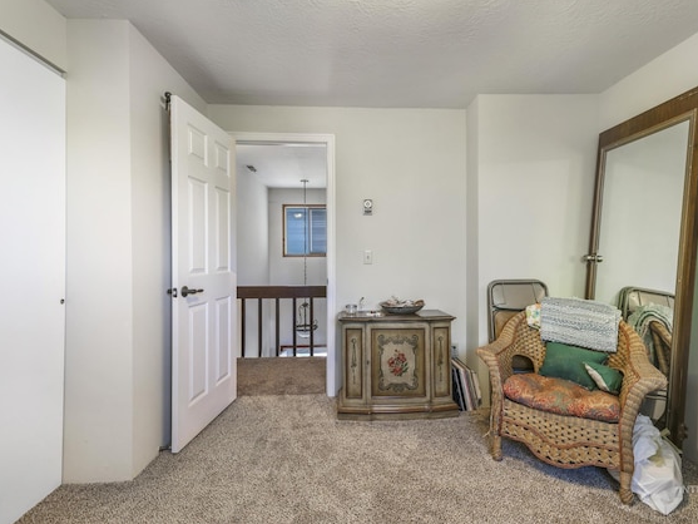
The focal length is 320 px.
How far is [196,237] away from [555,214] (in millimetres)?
2682

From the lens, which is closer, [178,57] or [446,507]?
[446,507]

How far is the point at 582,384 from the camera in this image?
5.90 ft

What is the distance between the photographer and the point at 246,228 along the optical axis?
5.12 metres

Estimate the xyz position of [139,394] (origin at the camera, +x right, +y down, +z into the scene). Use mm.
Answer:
(-1141, 728, 1861)

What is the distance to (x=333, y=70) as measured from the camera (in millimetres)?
2222

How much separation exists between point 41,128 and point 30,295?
795 millimetres

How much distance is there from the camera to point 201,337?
2.26 meters

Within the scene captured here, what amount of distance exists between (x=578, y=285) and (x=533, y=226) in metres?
0.59

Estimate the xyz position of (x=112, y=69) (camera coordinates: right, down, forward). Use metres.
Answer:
(-1.23, -1.01, 1.79)

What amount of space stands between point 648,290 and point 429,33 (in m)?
2.05

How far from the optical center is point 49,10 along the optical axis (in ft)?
5.59

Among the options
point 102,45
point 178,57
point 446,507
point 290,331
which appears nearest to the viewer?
point 446,507

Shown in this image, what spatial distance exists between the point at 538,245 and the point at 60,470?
3332 mm

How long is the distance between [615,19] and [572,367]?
1937 millimetres

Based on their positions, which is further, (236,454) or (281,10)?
(236,454)

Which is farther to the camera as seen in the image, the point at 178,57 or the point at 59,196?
the point at 178,57

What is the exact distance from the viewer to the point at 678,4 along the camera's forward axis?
1518 millimetres

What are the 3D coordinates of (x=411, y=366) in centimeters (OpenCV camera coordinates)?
(48, 78, 238)

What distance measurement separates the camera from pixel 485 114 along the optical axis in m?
2.51

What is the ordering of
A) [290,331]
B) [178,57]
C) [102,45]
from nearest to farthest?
[102,45], [178,57], [290,331]

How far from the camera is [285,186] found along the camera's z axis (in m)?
5.94

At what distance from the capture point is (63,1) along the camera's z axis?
1.69m
